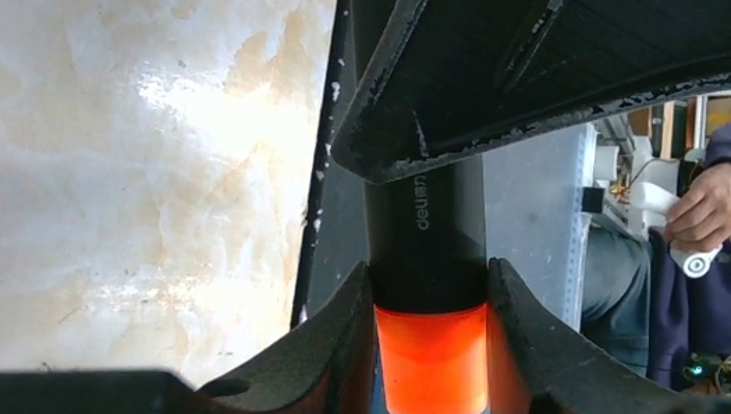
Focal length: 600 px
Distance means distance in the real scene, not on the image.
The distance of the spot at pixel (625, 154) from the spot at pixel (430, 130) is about 32in.
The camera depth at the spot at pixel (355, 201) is 10in.
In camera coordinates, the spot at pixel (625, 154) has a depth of 33in.
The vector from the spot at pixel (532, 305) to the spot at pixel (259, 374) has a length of 2in.
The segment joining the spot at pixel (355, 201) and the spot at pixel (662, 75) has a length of 7in.
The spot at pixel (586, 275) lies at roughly 34in from the camera.
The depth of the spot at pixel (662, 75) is 4in.
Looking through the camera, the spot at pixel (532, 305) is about 4in away.
